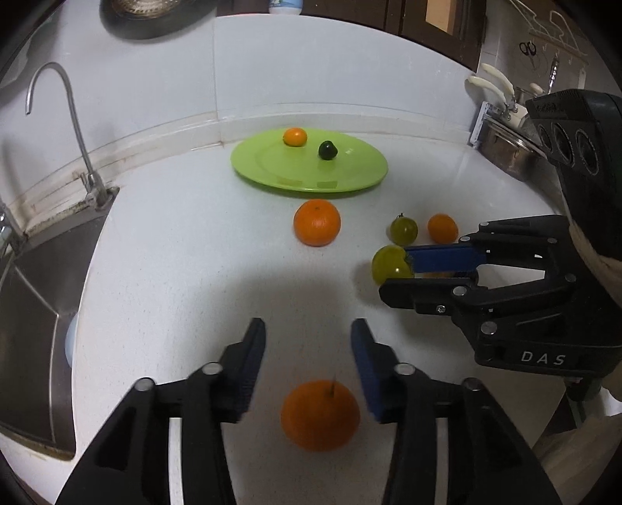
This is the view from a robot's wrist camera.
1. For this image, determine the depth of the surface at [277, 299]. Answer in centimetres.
17.4 centimetres
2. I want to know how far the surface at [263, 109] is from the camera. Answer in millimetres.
361 millimetres
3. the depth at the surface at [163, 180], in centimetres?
28.5 centimetres
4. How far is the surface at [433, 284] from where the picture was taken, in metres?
0.107 metres
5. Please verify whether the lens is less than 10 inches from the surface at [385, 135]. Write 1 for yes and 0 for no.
0
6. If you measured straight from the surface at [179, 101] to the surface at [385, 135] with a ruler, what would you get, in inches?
16.7 inches
